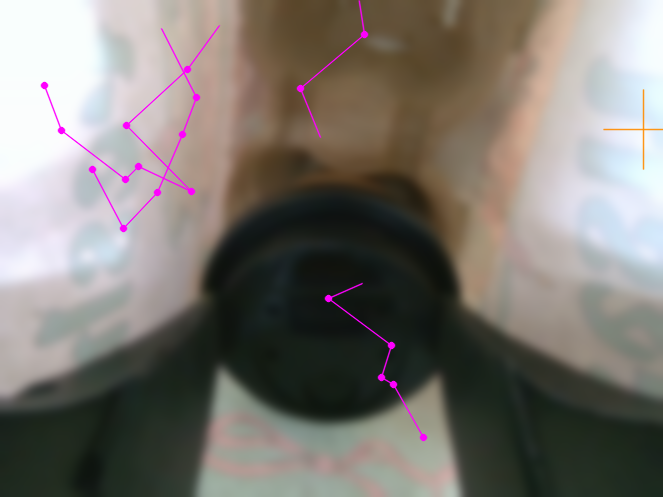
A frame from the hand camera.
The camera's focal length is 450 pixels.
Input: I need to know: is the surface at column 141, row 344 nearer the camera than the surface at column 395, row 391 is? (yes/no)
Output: Yes
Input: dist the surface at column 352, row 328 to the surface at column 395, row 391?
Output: About 2.8 cm
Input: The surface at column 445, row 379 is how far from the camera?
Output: About 13.8 cm
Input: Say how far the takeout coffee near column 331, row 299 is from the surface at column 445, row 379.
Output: About 4.3 cm
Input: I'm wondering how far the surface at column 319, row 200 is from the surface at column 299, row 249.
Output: About 2.0 cm
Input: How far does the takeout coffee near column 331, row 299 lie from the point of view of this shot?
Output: About 13.5 cm
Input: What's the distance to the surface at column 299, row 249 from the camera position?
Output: About 12.6 cm
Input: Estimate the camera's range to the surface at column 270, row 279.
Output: About 13.2 cm
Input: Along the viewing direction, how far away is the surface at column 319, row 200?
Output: About 13.8 cm
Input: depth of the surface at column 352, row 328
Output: About 13.8 cm
